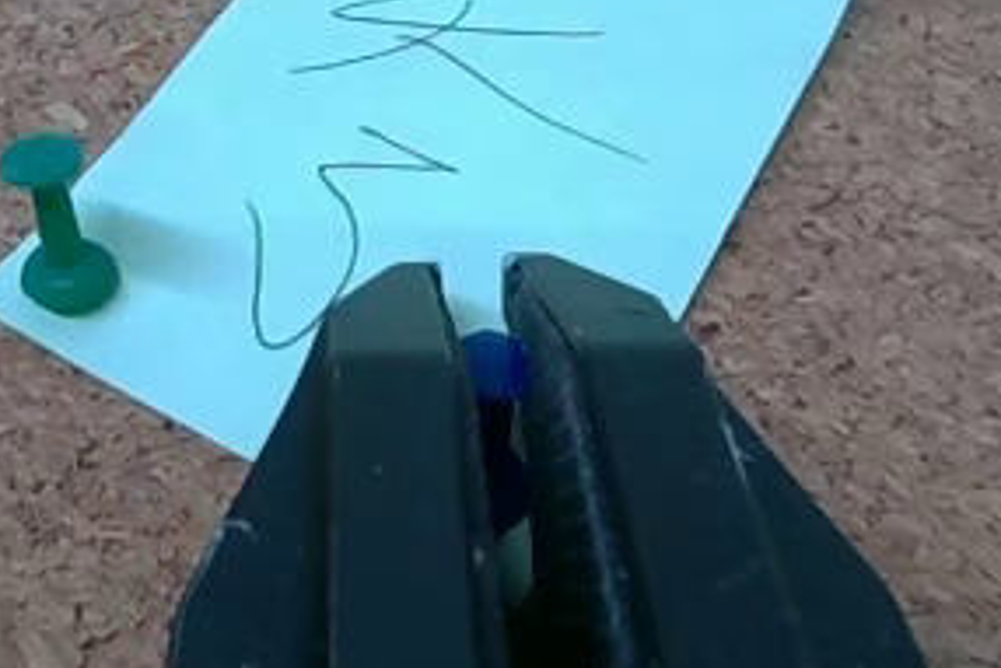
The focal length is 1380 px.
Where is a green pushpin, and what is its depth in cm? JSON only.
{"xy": [61, 222], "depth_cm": 10.7}
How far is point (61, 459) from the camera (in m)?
0.10
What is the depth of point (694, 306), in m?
0.11
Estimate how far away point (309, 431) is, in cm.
7.8
